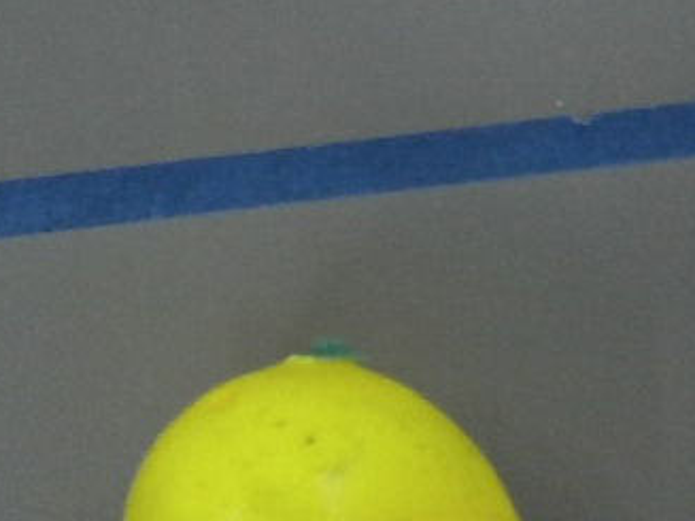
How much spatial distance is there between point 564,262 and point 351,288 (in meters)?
0.038

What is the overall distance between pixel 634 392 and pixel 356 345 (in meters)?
0.050

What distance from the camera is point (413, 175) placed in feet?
0.571

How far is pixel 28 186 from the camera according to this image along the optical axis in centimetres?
16.9

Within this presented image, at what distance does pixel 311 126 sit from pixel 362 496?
0.070 metres

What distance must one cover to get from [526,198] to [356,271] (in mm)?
32

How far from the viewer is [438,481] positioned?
136 millimetres

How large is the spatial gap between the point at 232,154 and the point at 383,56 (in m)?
0.031

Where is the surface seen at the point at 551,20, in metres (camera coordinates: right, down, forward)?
(0.036, -0.042, 0.177)

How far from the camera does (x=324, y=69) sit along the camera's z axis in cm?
17.3

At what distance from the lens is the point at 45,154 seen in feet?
0.555

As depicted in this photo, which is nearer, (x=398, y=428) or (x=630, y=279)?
(x=398, y=428)

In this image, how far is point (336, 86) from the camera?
0.173 meters

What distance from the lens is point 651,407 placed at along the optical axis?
177 millimetres

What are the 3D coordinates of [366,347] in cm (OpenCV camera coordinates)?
(0.3, 1.5, 17.3)

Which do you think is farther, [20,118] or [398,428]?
[20,118]

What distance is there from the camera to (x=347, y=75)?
0.174 metres

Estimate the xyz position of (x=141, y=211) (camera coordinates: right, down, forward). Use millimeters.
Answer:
(-36, -9, 170)

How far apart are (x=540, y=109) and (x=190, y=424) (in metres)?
0.083

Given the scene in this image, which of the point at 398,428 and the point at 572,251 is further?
the point at 572,251

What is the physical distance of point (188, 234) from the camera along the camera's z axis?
171mm
